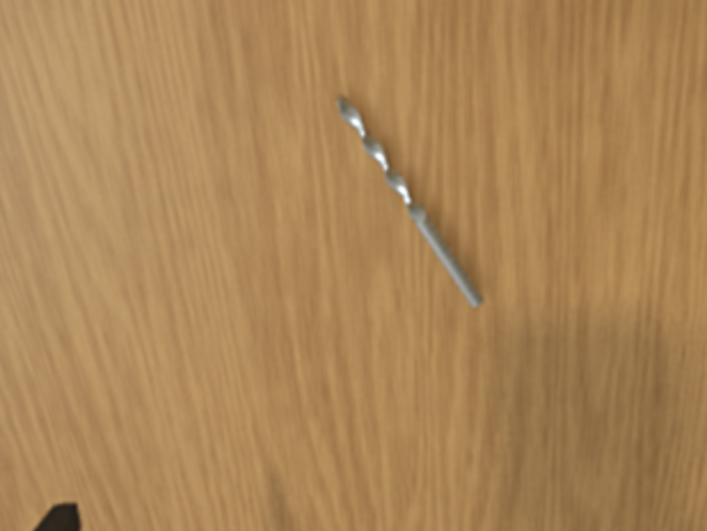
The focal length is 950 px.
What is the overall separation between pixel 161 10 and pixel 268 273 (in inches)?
2.31

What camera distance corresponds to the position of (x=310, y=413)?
0.737 feet

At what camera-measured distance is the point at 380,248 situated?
20.0cm

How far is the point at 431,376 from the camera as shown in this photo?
0.714 ft

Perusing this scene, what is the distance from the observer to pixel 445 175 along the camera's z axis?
19.0 cm

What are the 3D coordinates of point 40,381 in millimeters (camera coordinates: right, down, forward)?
(-71, 26, 222)

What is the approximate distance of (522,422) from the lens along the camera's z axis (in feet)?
0.73

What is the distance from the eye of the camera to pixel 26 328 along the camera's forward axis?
0.21 m

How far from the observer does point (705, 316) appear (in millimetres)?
206

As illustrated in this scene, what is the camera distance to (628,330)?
20.9 centimetres

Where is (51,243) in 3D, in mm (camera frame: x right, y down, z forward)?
(-62, -5, 202)

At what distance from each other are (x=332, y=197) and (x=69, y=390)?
7.9 centimetres

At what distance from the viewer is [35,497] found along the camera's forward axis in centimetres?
24.2

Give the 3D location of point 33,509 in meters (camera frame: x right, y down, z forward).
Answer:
(-0.080, 0.061, 0.244)
